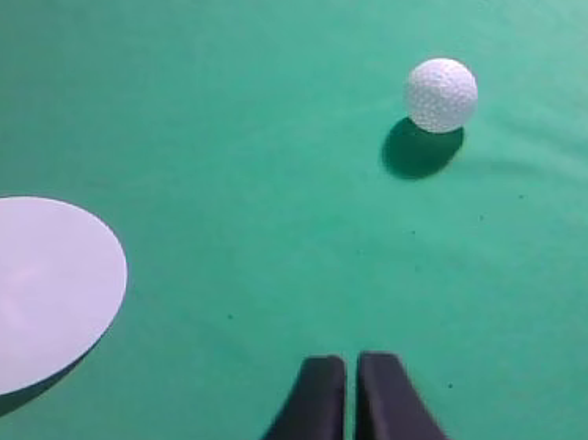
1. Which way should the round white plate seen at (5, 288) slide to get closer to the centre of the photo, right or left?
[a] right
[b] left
[a] right
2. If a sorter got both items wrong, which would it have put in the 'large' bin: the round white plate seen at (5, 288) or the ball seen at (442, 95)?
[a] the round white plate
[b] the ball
[b] the ball
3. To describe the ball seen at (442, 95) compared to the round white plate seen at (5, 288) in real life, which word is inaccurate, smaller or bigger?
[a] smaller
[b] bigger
[b] bigger
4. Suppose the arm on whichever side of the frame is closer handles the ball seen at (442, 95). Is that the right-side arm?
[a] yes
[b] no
[a] yes
